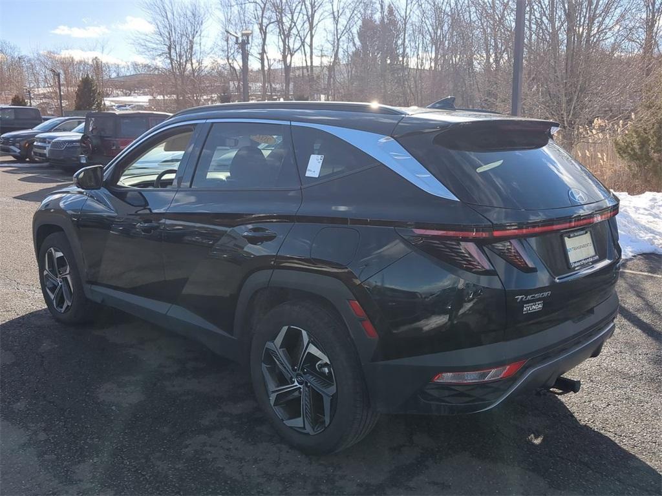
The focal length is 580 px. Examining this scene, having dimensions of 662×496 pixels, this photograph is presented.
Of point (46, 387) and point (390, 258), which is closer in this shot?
point (390, 258)

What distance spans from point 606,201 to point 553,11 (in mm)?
12047

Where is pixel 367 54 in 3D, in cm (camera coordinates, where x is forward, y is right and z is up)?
(3784, 240, 1273)

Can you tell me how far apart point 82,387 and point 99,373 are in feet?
0.71

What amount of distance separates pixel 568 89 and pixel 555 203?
11.9m

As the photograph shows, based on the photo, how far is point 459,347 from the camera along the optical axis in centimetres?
248

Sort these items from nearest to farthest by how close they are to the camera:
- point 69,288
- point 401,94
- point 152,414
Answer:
point 152,414, point 69,288, point 401,94

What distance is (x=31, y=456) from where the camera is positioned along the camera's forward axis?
2.99 metres

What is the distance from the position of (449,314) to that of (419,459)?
3.18 ft

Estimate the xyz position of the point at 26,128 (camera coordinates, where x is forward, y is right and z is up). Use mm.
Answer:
(23562, -12450, 4882)

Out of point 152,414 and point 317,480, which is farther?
point 152,414

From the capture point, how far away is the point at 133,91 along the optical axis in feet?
242

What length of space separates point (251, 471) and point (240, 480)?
0.09 meters

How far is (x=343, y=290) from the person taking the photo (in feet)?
8.79

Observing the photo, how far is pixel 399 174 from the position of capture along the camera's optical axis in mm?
2674

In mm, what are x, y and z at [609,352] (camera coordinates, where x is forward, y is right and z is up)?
(4230, 2050, -772)

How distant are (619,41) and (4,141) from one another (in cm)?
1888

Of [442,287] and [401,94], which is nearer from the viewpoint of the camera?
[442,287]

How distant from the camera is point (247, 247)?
3127 millimetres

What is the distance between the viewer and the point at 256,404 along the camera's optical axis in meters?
3.56

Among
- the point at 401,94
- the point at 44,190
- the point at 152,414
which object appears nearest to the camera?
the point at 152,414

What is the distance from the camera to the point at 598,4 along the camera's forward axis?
12969 millimetres

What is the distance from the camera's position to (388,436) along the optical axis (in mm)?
3193
